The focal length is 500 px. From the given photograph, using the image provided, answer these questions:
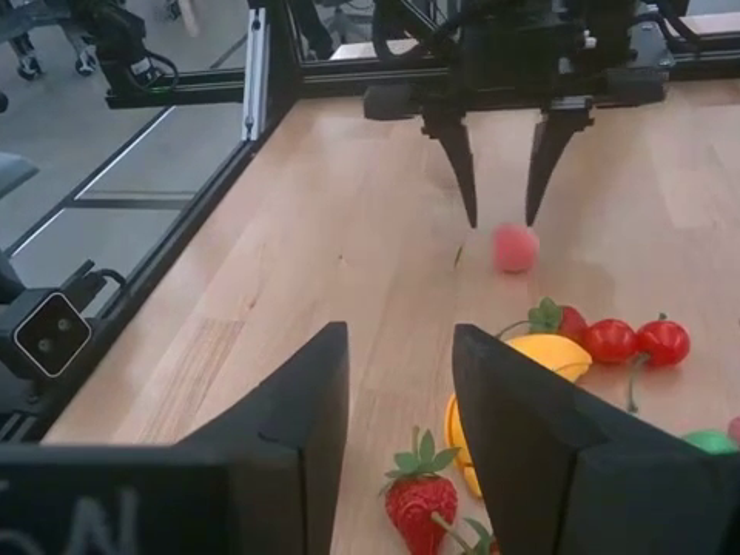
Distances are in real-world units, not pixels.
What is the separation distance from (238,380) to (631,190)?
0.333 m

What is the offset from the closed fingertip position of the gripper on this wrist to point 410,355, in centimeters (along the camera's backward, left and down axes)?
(-20.3, -1.8, 3.0)

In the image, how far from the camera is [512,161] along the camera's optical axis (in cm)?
46.1

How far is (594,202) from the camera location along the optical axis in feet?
1.308

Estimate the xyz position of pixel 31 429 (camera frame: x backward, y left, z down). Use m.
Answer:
(-0.303, 0.211, 0.095)

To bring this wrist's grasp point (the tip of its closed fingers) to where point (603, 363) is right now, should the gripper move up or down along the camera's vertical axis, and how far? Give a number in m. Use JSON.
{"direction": "down", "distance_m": 0.030}

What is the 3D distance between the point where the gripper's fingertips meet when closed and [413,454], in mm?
143

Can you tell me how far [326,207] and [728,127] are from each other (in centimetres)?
36.4

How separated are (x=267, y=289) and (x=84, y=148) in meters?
2.916

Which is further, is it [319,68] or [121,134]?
[121,134]

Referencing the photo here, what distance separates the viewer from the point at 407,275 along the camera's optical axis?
36.7cm

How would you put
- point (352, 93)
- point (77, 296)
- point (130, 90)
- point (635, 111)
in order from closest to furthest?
point (77, 296) → point (635, 111) → point (352, 93) → point (130, 90)

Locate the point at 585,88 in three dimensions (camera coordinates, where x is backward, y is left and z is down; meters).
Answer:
(-0.311, -0.132, -0.116)

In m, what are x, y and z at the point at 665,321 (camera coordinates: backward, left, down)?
(-0.281, -0.163, 0.024)

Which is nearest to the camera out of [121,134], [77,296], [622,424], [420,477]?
[622,424]

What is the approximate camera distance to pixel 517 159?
46.2 centimetres

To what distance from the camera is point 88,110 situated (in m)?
3.216

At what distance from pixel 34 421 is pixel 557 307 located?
0.329 meters

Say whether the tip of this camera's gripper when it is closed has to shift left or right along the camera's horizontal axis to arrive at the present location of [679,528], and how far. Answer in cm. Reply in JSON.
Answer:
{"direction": "right", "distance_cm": 2.1}

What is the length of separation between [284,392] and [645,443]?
1.86 inches

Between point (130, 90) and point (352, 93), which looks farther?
point (130, 90)

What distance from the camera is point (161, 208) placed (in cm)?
209.5

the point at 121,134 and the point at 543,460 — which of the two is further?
the point at 121,134

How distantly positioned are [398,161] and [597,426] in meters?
0.446

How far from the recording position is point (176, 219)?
45.6 cm

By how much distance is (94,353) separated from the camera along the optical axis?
13.47 inches

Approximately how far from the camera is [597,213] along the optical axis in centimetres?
38.9
